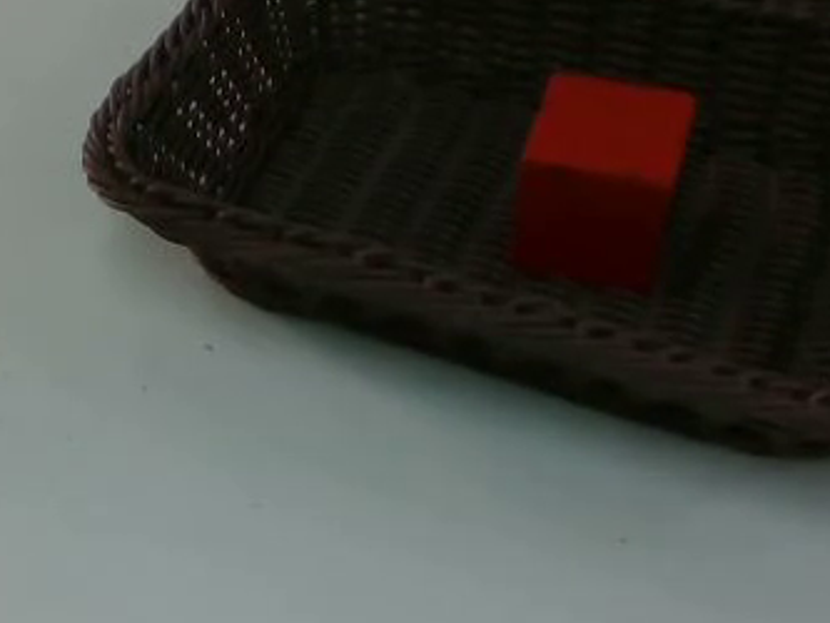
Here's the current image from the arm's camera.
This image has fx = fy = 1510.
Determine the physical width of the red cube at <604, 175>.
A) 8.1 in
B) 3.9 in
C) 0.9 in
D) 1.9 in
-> D) 1.9 in
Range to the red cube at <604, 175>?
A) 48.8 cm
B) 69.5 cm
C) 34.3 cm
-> A) 48.8 cm
